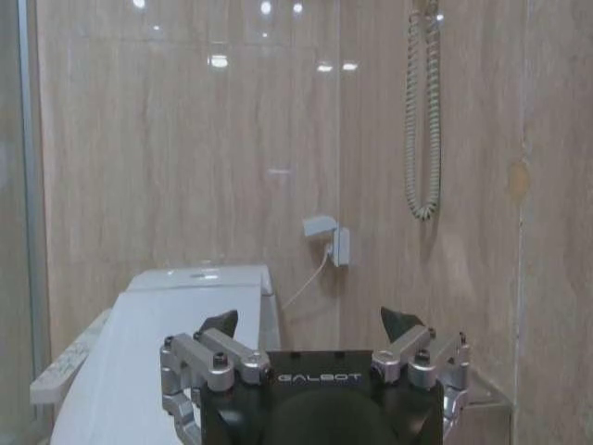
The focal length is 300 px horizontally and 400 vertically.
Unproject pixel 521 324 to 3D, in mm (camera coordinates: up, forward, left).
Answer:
(-82, 331, -248)

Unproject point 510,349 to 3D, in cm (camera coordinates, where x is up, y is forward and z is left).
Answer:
(-10.7, 34.2, -24.4)

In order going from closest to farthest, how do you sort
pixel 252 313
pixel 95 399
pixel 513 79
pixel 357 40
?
pixel 513 79 → pixel 95 399 → pixel 252 313 → pixel 357 40

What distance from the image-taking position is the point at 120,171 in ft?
3.533

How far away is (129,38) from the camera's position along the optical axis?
1072 millimetres

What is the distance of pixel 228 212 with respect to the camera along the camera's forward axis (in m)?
1.109

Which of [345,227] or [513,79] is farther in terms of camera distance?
[345,227]

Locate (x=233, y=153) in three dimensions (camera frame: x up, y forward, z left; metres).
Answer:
(0.202, 1.109, 0.243)

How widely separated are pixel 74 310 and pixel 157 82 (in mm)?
674

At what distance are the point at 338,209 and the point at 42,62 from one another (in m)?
1.117

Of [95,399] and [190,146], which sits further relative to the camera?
[190,146]

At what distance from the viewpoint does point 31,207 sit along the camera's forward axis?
3.323 feet

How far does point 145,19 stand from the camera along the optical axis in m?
1.077

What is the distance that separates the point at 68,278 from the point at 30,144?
0.364 m

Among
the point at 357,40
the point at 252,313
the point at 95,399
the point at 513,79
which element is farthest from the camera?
the point at 357,40

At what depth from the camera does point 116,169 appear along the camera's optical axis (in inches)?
42.32

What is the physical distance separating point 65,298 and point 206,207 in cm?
53.8

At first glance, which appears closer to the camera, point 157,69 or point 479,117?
point 479,117

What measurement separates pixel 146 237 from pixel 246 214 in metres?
0.363

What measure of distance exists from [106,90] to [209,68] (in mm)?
371

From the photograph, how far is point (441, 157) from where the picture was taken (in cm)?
48.9

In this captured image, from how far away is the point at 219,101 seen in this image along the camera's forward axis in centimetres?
110.6

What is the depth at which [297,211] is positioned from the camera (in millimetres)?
1117
